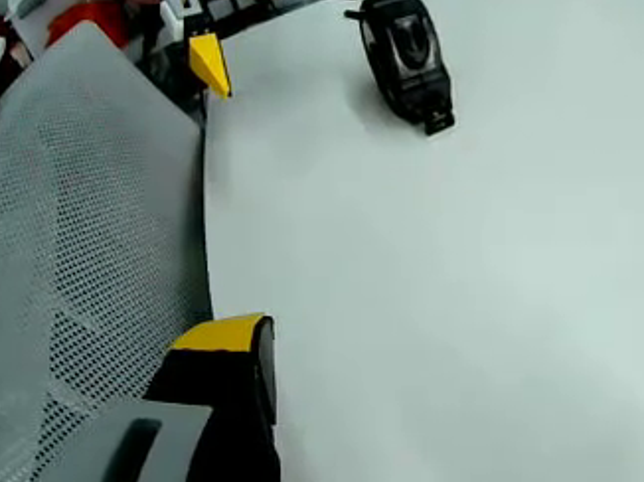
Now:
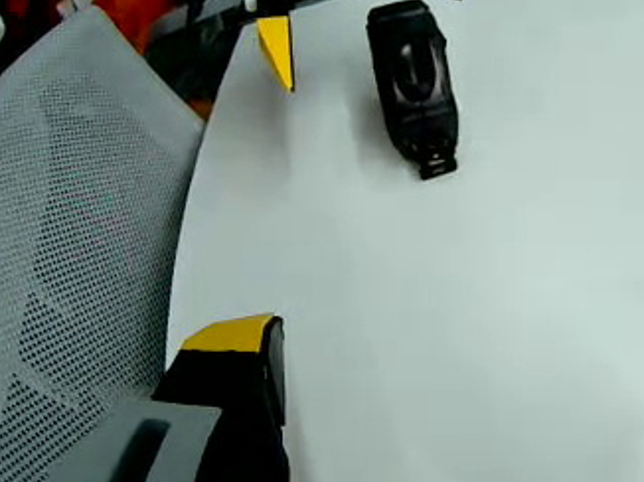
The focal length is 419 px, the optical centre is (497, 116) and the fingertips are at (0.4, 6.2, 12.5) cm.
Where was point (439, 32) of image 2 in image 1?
[426, 12]
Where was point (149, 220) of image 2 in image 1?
[163, 224]
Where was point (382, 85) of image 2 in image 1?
[379, 64]
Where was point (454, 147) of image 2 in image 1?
[450, 106]
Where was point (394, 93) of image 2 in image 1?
[395, 63]
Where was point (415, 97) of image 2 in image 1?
[413, 66]
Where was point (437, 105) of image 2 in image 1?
[432, 72]
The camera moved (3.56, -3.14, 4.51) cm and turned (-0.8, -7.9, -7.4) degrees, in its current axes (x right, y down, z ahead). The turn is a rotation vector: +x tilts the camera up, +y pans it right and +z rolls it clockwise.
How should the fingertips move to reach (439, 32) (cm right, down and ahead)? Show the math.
Match in image 1: (426, 12)
Lens distortion: small
With the camera's turn undone = (426, 12) rotated by (0.8, 7.9, 7.4) degrees = (498, 2)
Shift in x = 498 − 439 = 59 px
Pixels from centre = 498 − 497 = 1 px
Depth = (focal length × move right − pixels from centre × move ahead) ÷ shift = (419 × 3.56 − 1 × 4.51) ÷ 59 = (1491.64 − 4.51) ÷ 59 = 1487.13 ÷ 59 = 25.2 cm
Right of the camera ≈ -3.6 cm
Down from the camera ≈ -5.2 cm
Offset = (right, down, depth) − fingertips = (-3.6, -5.2, 25.2) − (0.4, 6.2, 12.5) = (-4.0, -11.4, 12.7) cm
Between the fingers? no
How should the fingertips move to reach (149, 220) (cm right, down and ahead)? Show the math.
Match in image 1: (163, 224)
Lens distortion: too large to triangulate
Depth by eye ≈ 21.5 cm
Right of the camera ≈ -24.8 cm
Down from the camera ≈ 7.4 cm
Offset = (right, down, depth) − fingertips = (-24.8, 7.4, 21.5) − (0.4, 6.2, 12.5) = (-25.2, 1.2, 9.0) cm
Between the fingers? no
